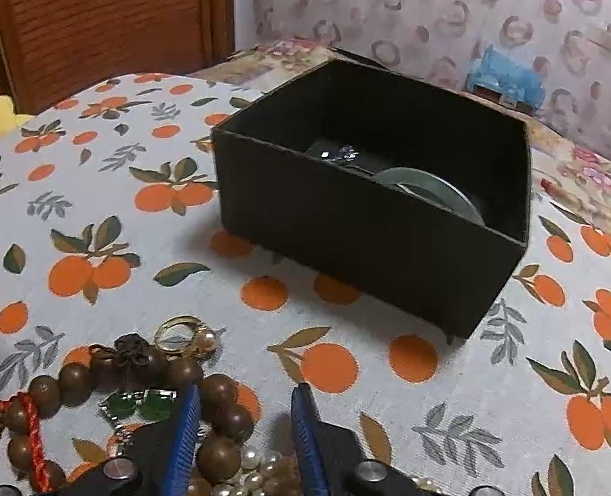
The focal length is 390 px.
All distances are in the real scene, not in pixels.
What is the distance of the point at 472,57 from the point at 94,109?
1.915 meters

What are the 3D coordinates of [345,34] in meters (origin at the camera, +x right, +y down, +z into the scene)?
(0.253, -1.152, 1.889)

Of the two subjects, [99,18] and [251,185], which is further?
[99,18]

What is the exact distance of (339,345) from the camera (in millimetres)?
150

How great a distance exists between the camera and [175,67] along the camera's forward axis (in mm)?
1114

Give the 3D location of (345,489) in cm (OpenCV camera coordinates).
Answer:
(1.0, 5.0, 7.2)

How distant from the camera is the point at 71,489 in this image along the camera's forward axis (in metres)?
0.054

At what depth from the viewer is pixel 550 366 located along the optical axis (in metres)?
0.149

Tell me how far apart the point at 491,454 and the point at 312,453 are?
0.082 metres

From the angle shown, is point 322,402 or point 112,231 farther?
point 112,231

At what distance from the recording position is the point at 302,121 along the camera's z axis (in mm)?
224

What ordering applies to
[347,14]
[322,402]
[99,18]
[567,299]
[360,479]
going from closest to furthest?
[360,479] < [322,402] < [567,299] < [99,18] < [347,14]

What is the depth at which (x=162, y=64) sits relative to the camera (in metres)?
1.054

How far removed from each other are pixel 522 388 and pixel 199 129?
0.837 feet

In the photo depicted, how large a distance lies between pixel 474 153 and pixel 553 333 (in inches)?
4.45

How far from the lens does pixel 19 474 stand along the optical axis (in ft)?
0.311

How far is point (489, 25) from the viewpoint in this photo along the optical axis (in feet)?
5.030
